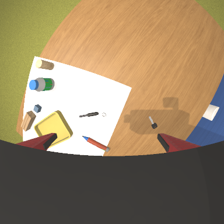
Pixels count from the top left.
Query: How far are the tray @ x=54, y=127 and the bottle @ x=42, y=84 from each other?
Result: Measured point to point, the tray @ x=54, y=127 and the bottle @ x=42, y=84 are 0.175 m apart.
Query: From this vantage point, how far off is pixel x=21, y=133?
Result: The camera's distance to pixel x=21, y=133 comes out to 0.404 m.
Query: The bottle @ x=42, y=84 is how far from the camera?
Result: The range from the camera to the bottle @ x=42, y=84 is 0.273 m.
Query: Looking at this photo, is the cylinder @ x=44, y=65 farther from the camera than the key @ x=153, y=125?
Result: no
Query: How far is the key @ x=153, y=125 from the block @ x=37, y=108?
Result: A string stretched from the key @ x=153, y=125 to the block @ x=37, y=108 would measure 0.422 m.
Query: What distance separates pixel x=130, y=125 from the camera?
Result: Pixel x=130, y=125 is at a depth of 0.363 m.
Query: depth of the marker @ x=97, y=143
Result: The distance from the camera to the marker @ x=97, y=143 is 0.368 m.
